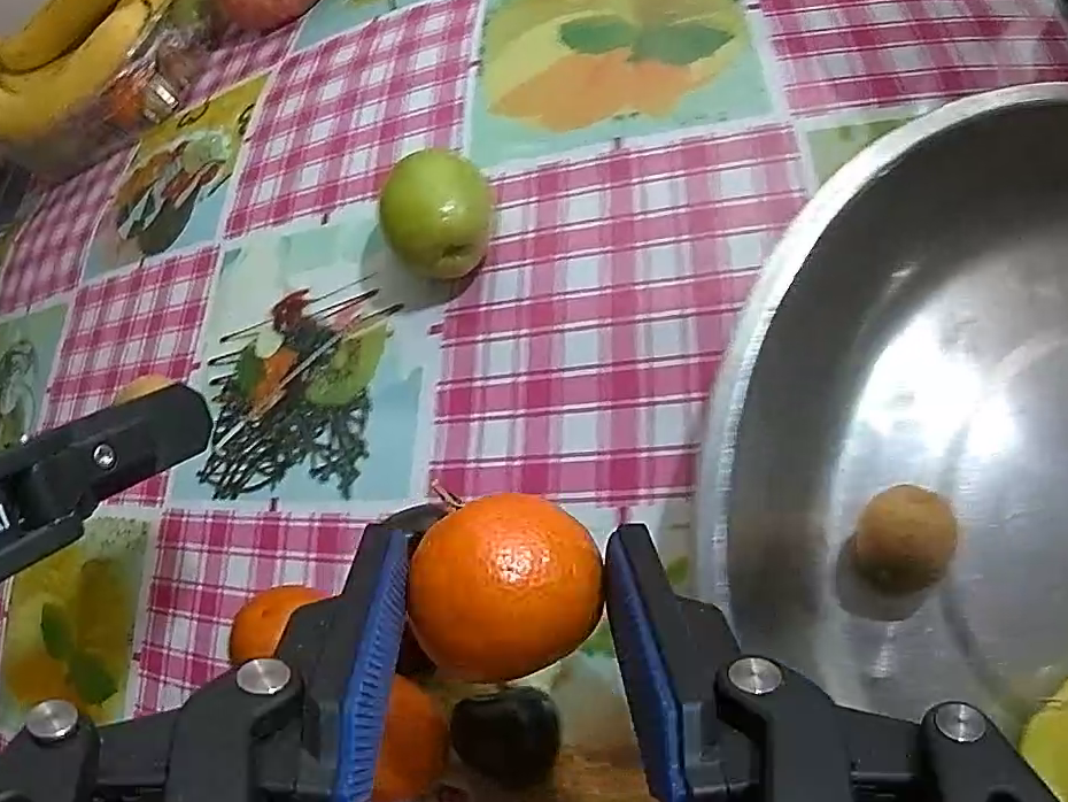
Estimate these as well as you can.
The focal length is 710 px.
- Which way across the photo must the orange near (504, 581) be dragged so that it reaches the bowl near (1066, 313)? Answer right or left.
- Right.
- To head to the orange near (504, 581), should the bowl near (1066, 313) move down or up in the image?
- Down.
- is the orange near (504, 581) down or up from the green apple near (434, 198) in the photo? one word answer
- Down.
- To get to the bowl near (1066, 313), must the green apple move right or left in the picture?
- Right.
